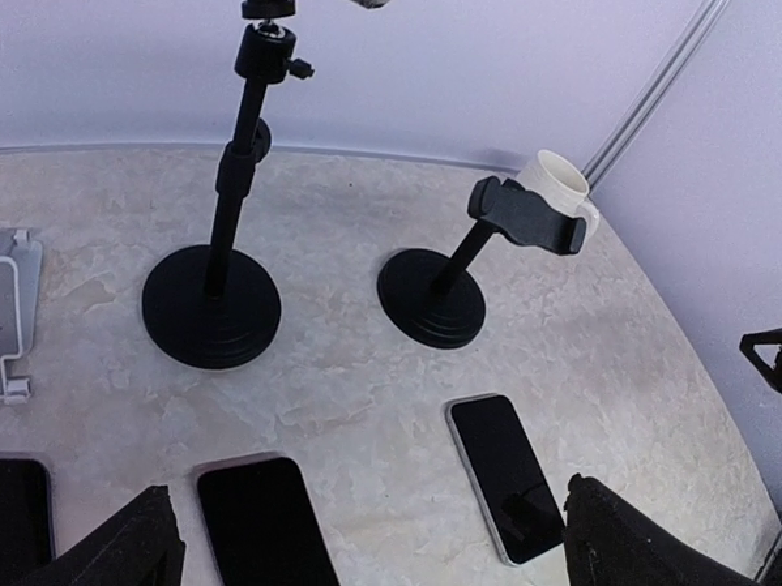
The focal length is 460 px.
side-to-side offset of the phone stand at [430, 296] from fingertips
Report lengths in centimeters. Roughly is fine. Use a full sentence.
The sideways correction needed to align the end effector with the phone stand at [430, 296] is 6cm right.
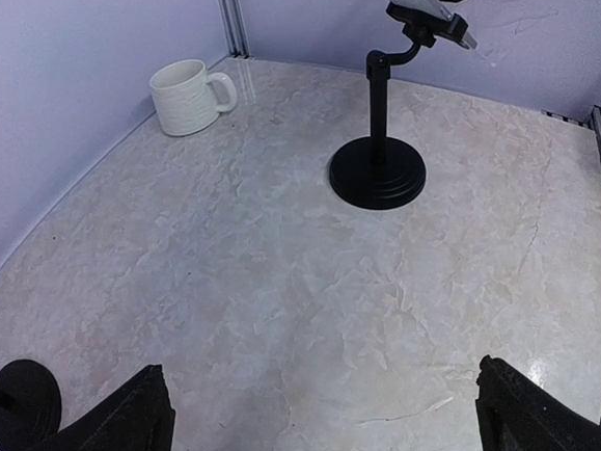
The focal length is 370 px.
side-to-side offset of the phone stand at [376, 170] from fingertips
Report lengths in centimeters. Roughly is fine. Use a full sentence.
The sideways correction needed to align the end effector with the phone stand at [376, 170] is 7cm right.
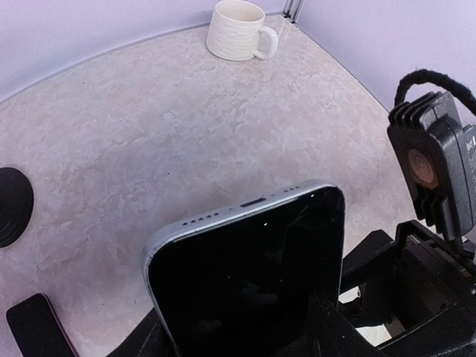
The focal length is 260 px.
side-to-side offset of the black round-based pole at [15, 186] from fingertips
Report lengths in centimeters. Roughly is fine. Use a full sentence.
The sideways correction needed to align the end effector with the black round-based pole at [15, 186] is 29cm left.
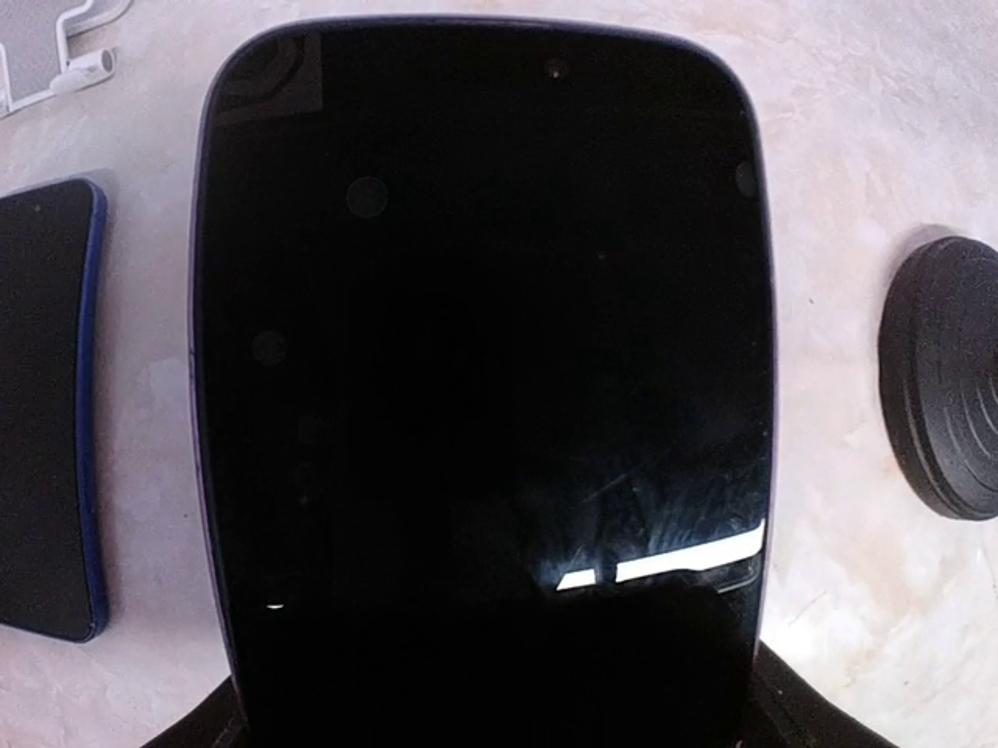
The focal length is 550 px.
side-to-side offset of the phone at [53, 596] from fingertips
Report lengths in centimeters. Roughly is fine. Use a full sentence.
The sideways correction needed to align the end effector with the phone at [53, 596] is 14cm left.
